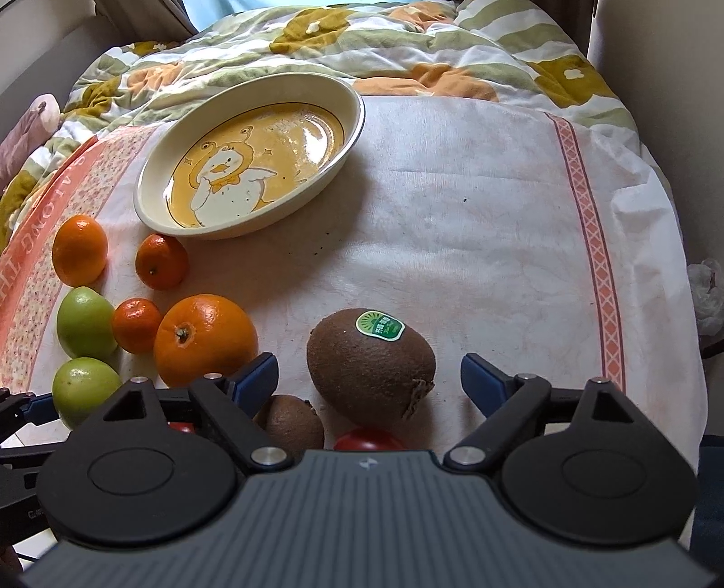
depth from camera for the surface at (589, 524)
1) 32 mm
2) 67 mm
1) 32 mm

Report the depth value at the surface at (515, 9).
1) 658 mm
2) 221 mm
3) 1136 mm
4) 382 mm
1) 658 mm

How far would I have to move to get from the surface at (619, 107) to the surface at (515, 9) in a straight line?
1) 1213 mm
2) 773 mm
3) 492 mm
3) 492 mm

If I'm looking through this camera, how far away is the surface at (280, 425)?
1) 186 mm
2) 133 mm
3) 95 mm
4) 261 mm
2) 133 mm

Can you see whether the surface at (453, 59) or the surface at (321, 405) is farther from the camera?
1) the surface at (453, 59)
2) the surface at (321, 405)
1) the surface at (453, 59)

